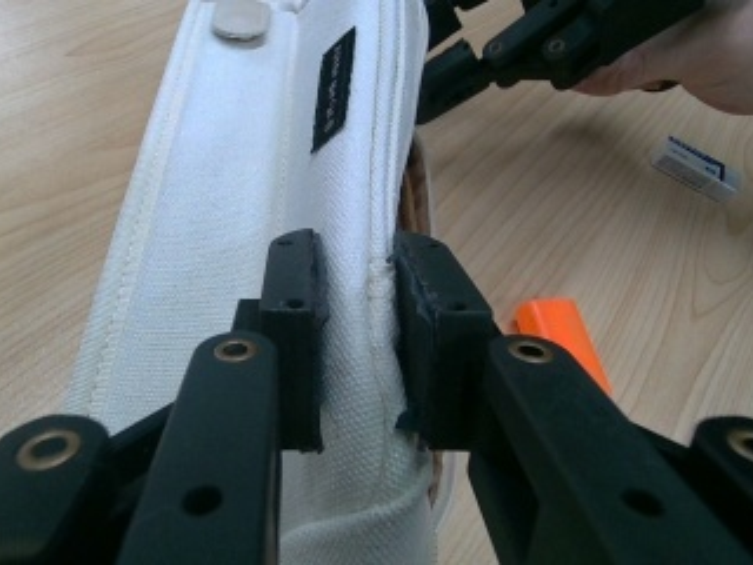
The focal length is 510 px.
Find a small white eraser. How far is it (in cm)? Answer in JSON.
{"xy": [692, 165], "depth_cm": 27.2}
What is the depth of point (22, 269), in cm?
17.6
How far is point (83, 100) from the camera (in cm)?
21.9
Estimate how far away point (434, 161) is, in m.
0.247
